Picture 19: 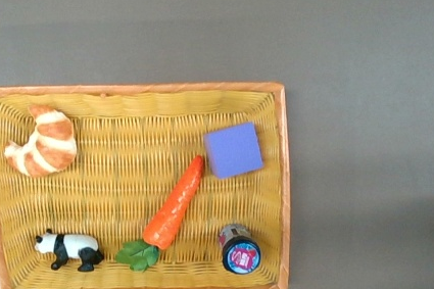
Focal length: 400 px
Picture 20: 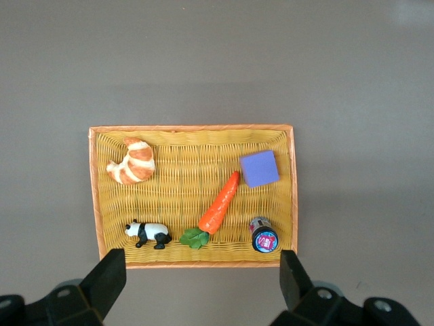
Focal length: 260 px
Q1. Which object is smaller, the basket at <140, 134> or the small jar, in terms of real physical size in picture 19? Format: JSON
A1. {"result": "small jar"}

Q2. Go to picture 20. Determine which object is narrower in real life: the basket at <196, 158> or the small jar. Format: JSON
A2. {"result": "small jar"}

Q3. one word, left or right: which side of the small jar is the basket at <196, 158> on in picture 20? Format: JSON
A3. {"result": "left"}

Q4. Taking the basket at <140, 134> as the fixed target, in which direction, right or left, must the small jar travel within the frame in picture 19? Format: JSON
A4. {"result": "left"}

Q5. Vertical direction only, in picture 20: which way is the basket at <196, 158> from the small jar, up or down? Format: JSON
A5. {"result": "up"}

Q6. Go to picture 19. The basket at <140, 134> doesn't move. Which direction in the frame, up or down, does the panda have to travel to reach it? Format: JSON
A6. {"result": "up"}

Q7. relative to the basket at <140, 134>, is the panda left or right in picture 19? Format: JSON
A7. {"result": "left"}

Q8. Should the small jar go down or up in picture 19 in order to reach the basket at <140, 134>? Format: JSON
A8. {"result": "up"}

